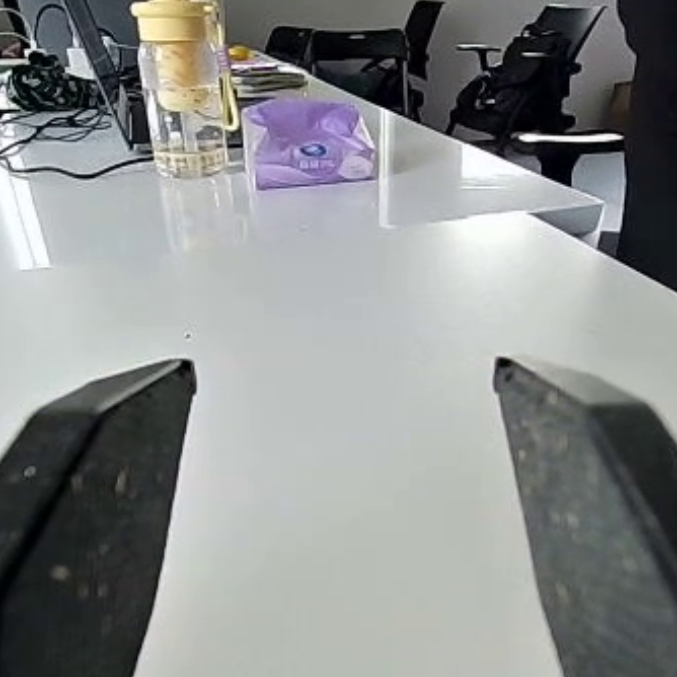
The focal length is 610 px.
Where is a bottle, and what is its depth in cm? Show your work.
Location: (177, 69)
Endpoints: (140, 74), (224, 61)
Size in the image = sqrt((224 - 140)**2 + (74 - 61)**2) = 85 px
True size ~ 8.1 cm
Distance from the camera = focal length * true size / size in the image = 610 * 8.1 / 85 = 58.1 cm
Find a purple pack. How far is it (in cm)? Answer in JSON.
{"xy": [309, 142], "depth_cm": 58.5}
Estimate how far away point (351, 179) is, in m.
0.603
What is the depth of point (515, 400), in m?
0.095
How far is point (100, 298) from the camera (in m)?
0.376
